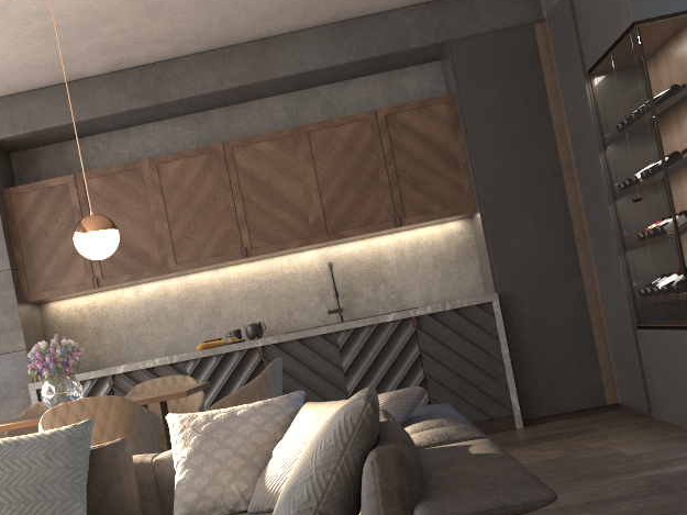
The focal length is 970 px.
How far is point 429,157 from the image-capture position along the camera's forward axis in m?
7.13

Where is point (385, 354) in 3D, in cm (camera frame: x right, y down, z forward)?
(29, 68, 682)

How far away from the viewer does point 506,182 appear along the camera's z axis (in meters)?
6.95

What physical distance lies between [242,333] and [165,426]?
2.31 meters

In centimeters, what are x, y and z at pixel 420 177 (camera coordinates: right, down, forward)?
(55, -57, 712)

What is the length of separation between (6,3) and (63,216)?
2.04m

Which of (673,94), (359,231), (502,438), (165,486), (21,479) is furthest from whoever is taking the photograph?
(359,231)

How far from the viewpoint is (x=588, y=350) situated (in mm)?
6866

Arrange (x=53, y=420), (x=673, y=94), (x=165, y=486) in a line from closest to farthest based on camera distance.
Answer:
(x=165, y=486) < (x=53, y=420) < (x=673, y=94)

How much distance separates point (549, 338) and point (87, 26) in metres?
3.71

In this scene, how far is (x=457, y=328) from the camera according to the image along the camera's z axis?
22.4 ft

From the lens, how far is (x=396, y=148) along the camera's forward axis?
714 cm

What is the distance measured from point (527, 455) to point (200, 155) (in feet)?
10.6

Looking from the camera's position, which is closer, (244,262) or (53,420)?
(53,420)

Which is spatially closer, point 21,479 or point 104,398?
point 21,479

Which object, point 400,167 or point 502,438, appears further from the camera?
point 400,167

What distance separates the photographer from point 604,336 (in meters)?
6.87

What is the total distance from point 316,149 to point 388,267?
105cm

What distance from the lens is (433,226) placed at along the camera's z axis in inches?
293

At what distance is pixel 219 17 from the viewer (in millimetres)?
6424

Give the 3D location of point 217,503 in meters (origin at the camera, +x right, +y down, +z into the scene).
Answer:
(-0.42, 0.82, 3.14)

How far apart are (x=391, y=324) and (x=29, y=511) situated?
13.2 ft

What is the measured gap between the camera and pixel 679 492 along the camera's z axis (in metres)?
4.02
